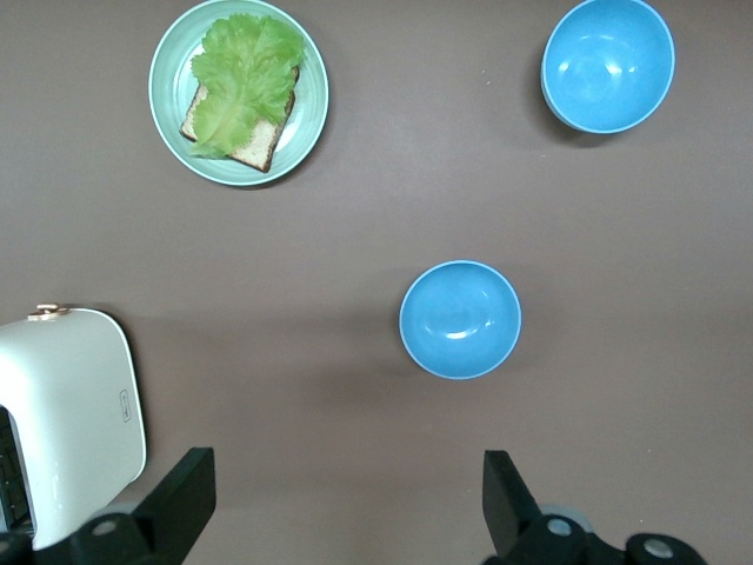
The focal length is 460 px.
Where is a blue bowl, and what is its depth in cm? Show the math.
Location: (607, 65)
Edges: (541, 67), (673, 67)
Apparent size = 673 − 541 = 132 px
Real size ≈ 13.3 cm
Distance from the camera = focal length × real size / apparent size = 460 × 13.3 / 132 = 46.3 cm
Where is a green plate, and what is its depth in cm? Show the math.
Location: (173, 85)
Edges: (148, 92), (327, 92)
Apparent size = 327 − 148 = 179 px
Real size ≈ 19.8 cm
Distance from the camera = focal length × real size / apparent size = 460 × 19.8 / 179 = 50.9 cm
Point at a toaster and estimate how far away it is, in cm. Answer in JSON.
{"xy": [72, 423], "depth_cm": 44.2}
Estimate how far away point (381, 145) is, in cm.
52.5
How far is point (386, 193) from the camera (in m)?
0.534
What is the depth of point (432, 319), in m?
0.542
